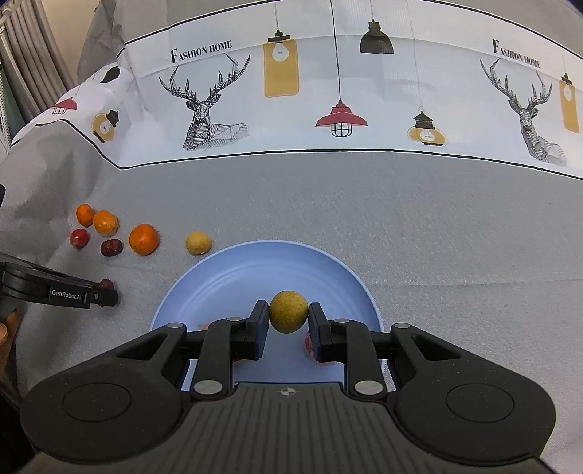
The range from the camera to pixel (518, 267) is 22.2 cm.
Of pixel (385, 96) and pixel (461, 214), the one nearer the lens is pixel (461, 214).
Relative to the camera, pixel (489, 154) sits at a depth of 33.2 cm.
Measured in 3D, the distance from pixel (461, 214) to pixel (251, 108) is 37.2 cm.
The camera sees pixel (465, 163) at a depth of 32.7 cm.
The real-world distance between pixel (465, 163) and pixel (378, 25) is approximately 27.6 cm.
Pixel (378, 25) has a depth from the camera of 33.6 cm.
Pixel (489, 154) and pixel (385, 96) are 19.7 cm apart.
